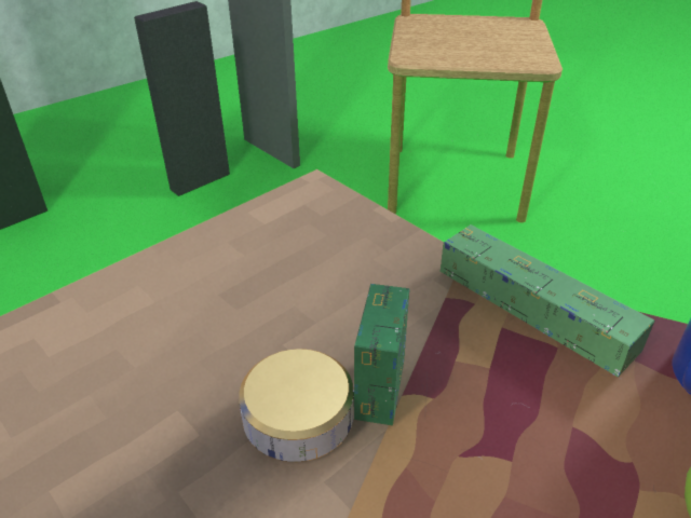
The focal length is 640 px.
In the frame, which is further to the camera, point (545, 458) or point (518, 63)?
point (518, 63)

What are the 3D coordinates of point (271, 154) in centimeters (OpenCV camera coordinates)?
(-25.2, -35.5, 216.8)

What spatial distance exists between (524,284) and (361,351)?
0.19 m

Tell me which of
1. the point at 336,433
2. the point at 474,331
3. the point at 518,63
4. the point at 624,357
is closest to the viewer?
the point at 336,433

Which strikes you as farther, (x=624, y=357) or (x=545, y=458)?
(x=624, y=357)

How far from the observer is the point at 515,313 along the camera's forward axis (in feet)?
1.88

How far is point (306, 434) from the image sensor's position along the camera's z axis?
1.442 feet

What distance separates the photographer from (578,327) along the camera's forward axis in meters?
0.53

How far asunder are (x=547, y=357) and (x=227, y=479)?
0.28m

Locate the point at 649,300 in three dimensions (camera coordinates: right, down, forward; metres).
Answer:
(0.763, 0.104, 1.596)

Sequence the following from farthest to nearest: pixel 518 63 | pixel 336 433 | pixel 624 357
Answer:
pixel 518 63
pixel 624 357
pixel 336 433

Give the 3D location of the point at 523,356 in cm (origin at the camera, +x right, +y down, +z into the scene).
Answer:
(15.0, 8.3, 53.7)

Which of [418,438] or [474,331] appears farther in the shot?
[474,331]

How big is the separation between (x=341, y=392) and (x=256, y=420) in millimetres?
65

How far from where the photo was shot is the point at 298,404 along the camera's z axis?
1.500 ft

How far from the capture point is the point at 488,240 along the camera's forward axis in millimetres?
604

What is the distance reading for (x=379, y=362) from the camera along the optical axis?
0.44m

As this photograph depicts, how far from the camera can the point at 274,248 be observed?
2.158 ft

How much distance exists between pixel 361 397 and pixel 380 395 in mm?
15

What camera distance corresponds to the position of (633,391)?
0.51 m

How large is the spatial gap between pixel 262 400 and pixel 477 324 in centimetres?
21.3

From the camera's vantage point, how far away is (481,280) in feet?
1.93

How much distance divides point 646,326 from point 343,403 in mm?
254
